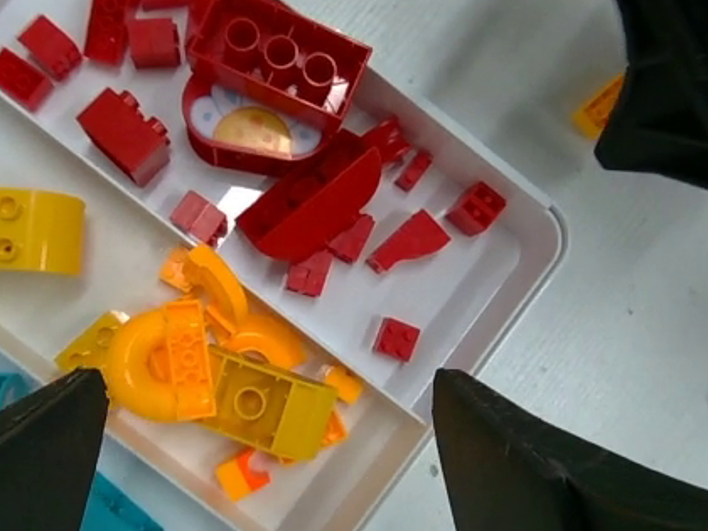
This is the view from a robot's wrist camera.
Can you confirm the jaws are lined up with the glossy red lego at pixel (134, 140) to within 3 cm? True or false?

false

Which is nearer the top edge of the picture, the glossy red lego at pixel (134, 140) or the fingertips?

the glossy red lego at pixel (134, 140)

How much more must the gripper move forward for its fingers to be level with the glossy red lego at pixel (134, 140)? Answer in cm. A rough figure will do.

14

